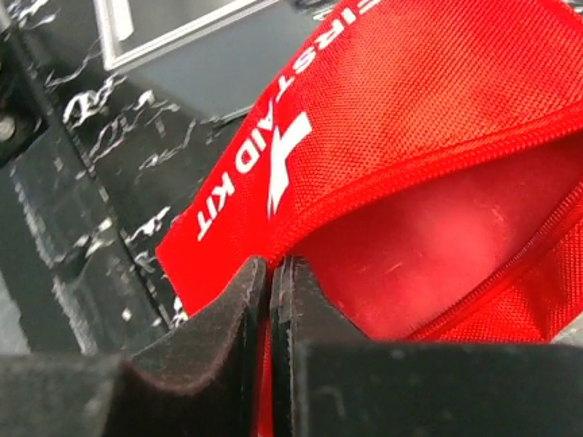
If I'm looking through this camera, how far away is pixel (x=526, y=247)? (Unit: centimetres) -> Looks like 15.8 cm.
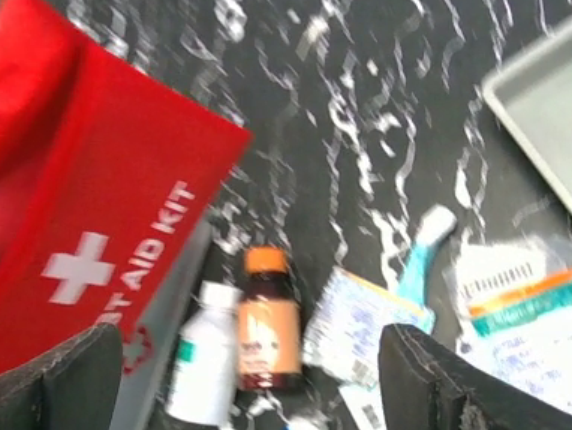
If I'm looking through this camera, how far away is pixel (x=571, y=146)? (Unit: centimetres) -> Looks like 38.2 cm.
